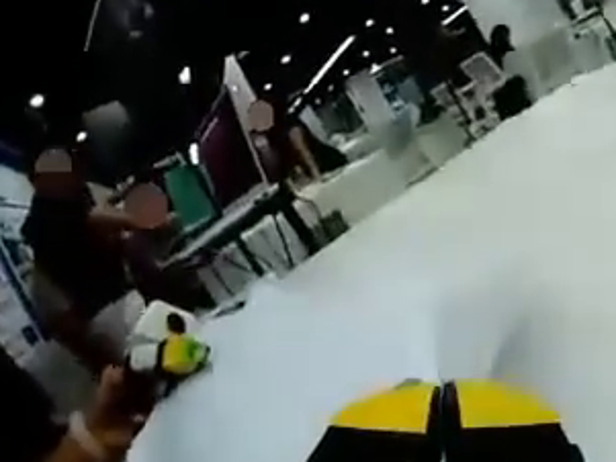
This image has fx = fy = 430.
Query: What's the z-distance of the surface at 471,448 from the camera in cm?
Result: 7.4
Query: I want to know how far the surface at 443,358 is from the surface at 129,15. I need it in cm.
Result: 104.6
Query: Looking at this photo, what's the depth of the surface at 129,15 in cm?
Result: 92.0
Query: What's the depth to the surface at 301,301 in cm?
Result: 59.6
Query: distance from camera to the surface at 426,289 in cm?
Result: 38.4
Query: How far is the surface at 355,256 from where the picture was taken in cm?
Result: 64.1
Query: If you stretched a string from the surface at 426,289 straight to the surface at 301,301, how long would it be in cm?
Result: 24.7
